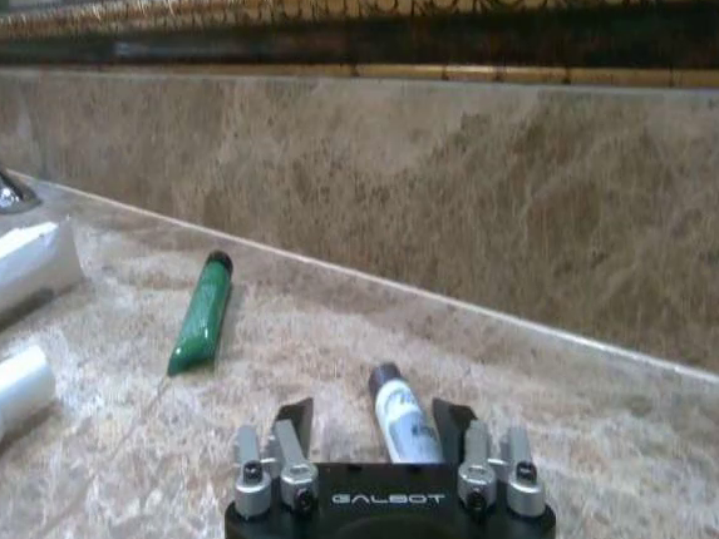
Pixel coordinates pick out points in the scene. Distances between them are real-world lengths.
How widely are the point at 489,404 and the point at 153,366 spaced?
0.228 meters

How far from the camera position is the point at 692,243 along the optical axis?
0.240 meters

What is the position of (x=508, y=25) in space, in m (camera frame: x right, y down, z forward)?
(0.089, -0.110, 0.248)

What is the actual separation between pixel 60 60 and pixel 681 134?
63.5cm

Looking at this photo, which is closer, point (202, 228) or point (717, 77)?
point (717, 77)

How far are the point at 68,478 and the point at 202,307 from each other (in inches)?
4.40

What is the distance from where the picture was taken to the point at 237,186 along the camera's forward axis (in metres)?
0.407

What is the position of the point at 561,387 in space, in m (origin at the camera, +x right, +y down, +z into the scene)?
(0.127, 0.056, 0.256)

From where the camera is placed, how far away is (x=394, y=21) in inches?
10.87

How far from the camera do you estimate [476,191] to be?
0.291 meters

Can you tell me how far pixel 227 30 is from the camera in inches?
13.71

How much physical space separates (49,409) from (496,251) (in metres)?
0.311

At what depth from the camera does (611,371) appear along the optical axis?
264 mm

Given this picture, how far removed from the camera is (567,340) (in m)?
0.288

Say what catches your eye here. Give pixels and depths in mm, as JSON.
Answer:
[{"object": "small white tube", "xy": [403, 423], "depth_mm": 207}]

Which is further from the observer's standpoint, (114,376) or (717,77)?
(114,376)

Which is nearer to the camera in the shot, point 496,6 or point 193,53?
point 496,6

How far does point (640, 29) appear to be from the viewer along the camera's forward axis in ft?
0.726
